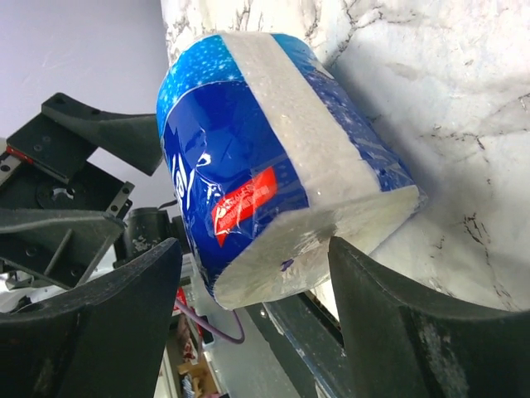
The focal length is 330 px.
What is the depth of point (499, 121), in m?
0.12
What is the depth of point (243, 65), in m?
0.15
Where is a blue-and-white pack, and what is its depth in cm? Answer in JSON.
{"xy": [280, 169], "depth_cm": 12.0}
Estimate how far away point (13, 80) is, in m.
0.57
